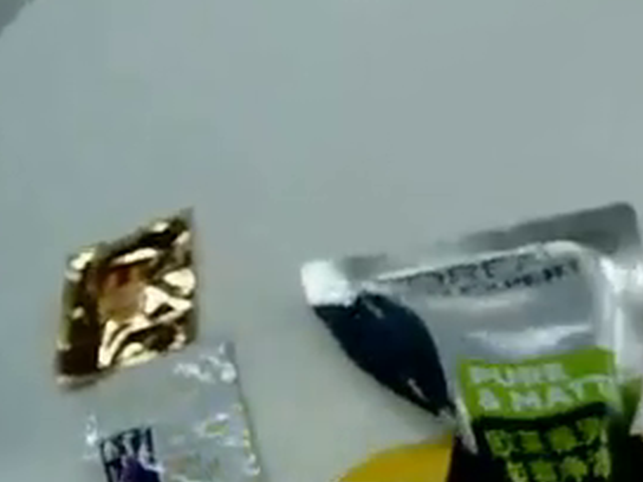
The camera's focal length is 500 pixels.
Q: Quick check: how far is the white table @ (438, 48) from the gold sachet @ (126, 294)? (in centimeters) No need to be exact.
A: Approximately 20 centimeters.
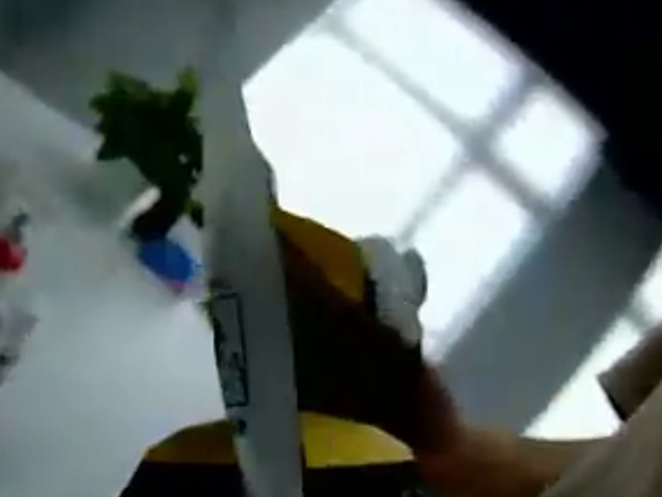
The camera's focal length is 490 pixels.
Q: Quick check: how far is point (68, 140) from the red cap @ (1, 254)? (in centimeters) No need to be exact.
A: Approximately 114 centimeters.
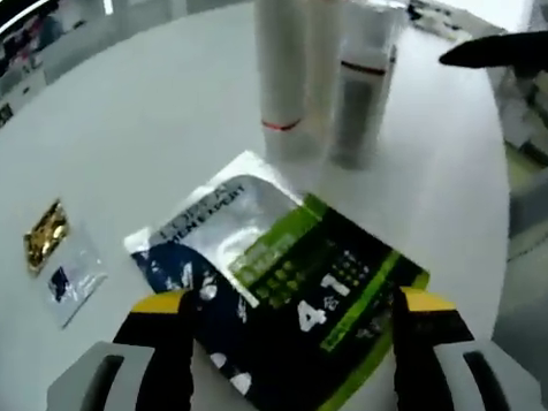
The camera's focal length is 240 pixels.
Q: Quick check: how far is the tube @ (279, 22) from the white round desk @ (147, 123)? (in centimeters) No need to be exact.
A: Approximately 20 centimeters.
